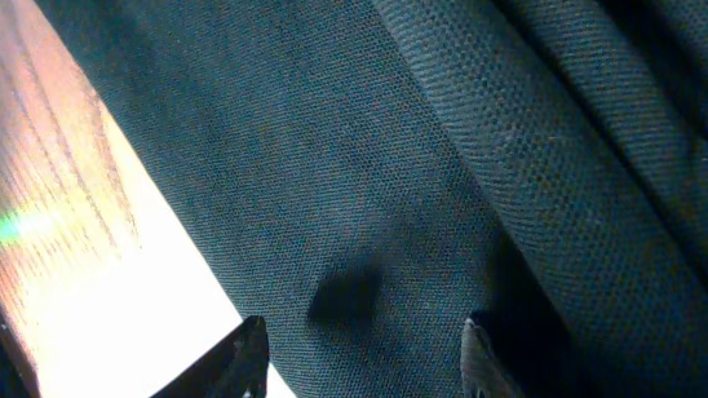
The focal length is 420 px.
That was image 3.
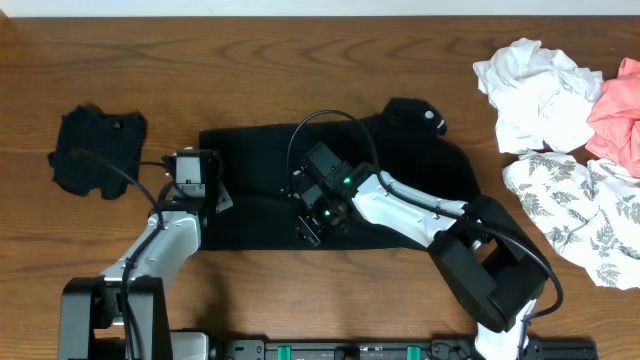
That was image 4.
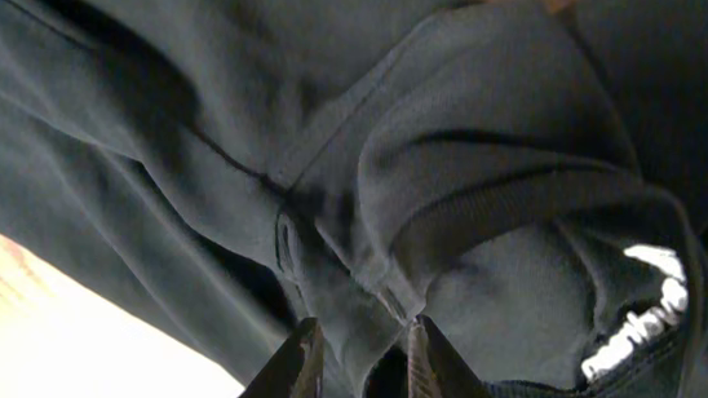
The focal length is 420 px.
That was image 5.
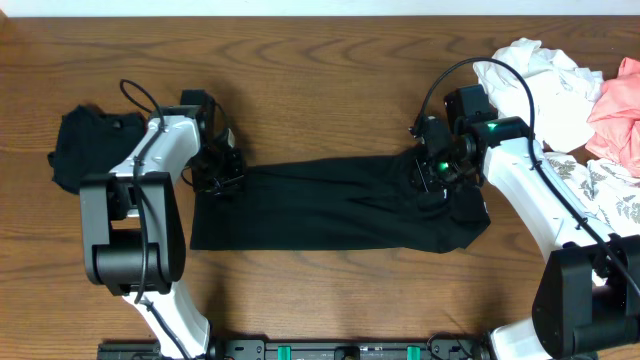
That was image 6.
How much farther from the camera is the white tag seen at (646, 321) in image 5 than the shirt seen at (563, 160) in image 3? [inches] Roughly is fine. 2 inches
